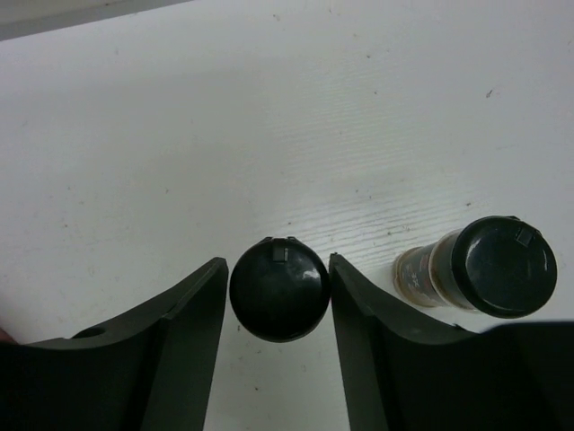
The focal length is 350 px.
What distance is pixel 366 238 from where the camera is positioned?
9.72 inches

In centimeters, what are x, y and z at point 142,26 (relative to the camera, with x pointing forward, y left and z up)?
(29.5, 12.1, 15.8)

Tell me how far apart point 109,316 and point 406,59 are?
0.959 ft

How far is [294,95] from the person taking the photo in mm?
274

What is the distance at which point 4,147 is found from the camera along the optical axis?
27.5cm

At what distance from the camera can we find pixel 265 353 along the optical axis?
0.233 m

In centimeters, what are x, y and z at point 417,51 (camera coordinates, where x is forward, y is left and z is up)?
(27.8, -10.3, 13.0)

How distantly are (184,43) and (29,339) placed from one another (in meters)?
0.250

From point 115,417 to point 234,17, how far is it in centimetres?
30.7

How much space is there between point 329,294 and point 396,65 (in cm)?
21.4

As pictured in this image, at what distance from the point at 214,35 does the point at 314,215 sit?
0.173 m

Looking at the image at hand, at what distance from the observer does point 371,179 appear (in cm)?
25.6

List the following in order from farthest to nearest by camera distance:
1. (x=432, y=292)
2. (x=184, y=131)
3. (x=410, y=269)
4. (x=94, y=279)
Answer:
1. (x=184, y=131)
2. (x=94, y=279)
3. (x=410, y=269)
4. (x=432, y=292)

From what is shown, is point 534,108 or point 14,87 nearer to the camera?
point 534,108

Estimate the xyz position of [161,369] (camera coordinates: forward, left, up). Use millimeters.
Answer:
(75, 27, -33)

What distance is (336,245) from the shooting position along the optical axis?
0.247 meters

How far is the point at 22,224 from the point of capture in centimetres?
26.0

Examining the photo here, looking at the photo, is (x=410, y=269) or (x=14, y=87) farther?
(x=14, y=87)

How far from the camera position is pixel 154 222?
0.256 metres

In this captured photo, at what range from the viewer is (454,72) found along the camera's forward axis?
0.894 ft

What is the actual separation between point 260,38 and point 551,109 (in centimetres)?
23.2

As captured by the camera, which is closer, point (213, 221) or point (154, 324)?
point (154, 324)

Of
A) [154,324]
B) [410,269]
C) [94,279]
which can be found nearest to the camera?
[154,324]
